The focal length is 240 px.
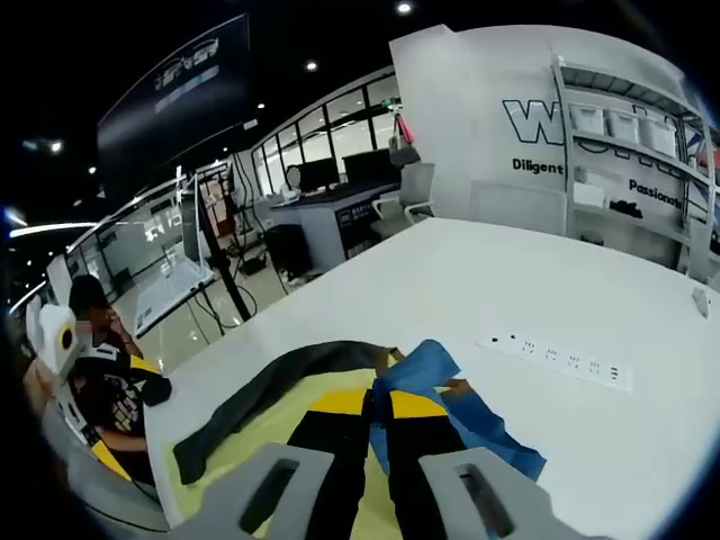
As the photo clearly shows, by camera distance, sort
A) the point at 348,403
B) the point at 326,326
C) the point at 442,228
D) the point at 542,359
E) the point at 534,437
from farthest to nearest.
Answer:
the point at 442,228 > the point at 326,326 > the point at 542,359 > the point at 534,437 > the point at 348,403

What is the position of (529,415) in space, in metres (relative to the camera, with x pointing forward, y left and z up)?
(0.186, -0.174, -0.149)

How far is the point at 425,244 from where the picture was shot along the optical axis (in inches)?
22.17

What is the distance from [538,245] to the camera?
490mm

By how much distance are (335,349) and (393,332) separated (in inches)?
3.42

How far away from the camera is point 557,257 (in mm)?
436

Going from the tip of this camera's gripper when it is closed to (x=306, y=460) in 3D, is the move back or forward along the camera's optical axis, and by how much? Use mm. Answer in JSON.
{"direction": "back", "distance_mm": 75}

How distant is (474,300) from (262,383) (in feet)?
1.12

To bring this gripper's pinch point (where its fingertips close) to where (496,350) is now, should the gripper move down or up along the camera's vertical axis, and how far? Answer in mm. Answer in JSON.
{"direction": "down", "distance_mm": 38}

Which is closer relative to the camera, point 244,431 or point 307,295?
point 244,431

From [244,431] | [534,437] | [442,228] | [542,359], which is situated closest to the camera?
[534,437]

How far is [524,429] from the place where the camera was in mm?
175

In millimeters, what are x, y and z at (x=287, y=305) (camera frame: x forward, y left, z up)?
(429, 157, -48)

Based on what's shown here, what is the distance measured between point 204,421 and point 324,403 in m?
0.28

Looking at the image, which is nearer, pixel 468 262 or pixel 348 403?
pixel 348 403

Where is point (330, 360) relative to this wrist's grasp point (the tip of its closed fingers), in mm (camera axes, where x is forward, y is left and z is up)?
(164, 63, -49)

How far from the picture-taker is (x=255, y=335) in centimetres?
36.6

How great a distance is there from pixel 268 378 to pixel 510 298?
393 millimetres

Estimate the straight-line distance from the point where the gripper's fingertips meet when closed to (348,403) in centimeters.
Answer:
4.1

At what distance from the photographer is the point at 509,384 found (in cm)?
22.8

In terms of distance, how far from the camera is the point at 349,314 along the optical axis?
384mm

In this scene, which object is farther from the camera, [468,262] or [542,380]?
[468,262]

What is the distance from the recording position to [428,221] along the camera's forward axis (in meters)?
0.71

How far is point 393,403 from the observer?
94mm

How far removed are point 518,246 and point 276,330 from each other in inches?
22.06

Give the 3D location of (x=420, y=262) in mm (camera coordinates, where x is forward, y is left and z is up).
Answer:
(494, -105, 37)

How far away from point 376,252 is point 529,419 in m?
0.47
